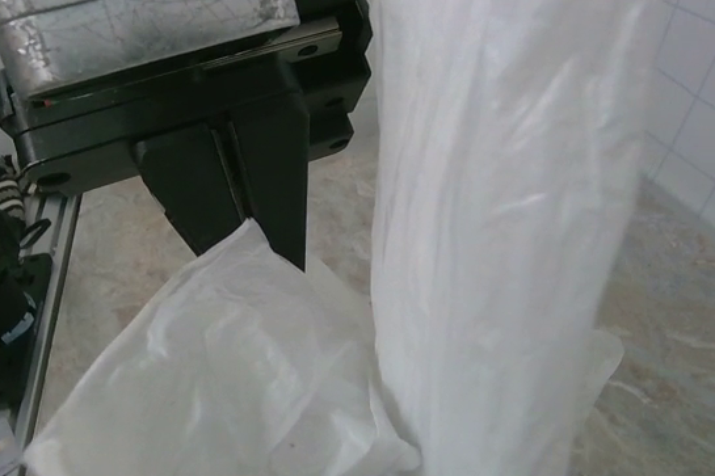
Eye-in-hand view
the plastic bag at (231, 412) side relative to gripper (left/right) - left
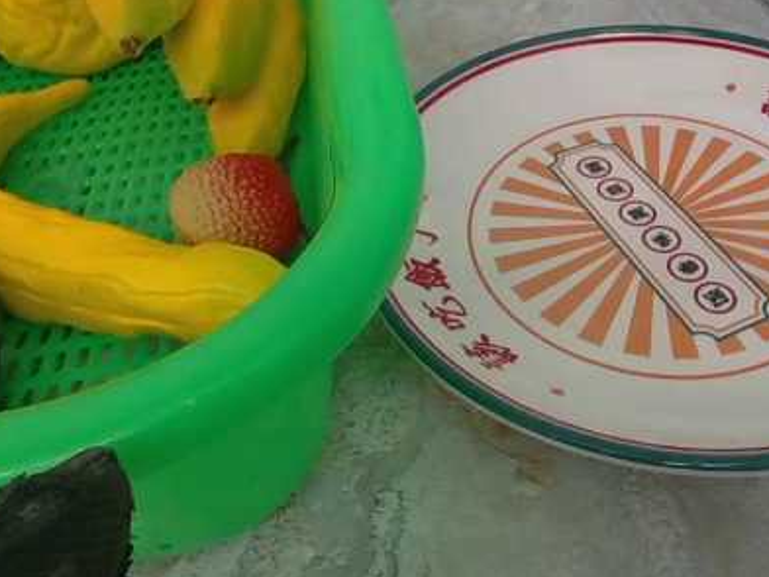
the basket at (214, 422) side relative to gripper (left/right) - left
